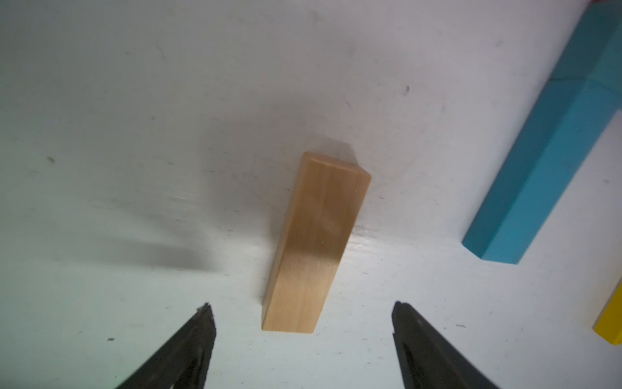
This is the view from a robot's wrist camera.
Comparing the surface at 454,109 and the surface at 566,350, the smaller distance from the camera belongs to the surface at 454,109.
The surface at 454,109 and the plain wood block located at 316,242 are 9cm apart.
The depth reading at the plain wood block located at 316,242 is 10cm.
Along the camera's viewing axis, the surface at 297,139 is 9cm out.
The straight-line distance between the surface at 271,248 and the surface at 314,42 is 9cm.
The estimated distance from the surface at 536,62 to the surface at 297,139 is 11cm.
